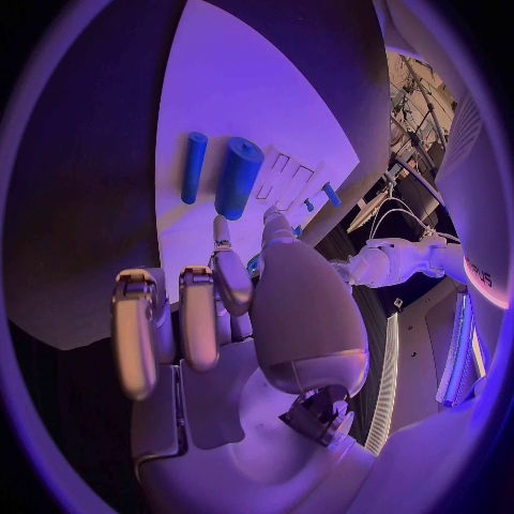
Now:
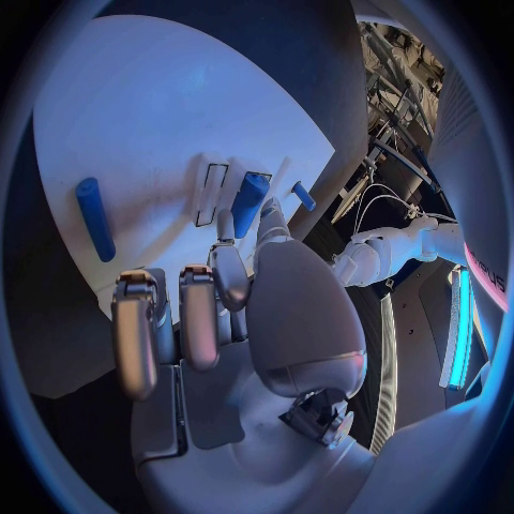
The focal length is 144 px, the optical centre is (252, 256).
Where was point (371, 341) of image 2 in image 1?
[373, 355]
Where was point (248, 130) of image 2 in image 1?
[303, 135]
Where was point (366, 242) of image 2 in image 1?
[379, 247]
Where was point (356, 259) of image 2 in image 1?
[368, 260]
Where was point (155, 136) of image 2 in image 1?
[250, 123]
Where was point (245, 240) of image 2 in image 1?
hidden
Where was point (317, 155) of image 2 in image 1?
[344, 163]
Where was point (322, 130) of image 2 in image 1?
[351, 143]
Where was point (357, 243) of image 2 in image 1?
[370, 247]
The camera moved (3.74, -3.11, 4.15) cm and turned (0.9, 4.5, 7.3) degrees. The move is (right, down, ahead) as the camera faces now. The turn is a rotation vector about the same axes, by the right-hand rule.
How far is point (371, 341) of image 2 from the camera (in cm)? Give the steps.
Same point in image 1: (373, 355)
Lens distortion: too large to triangulate
Estimated depth ~ 138.0 cm
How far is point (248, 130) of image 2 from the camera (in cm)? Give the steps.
Same point in image 1: (303, 135)
Lens distortion: too large to triangulate
Estimated depth ~ 10.7 cm
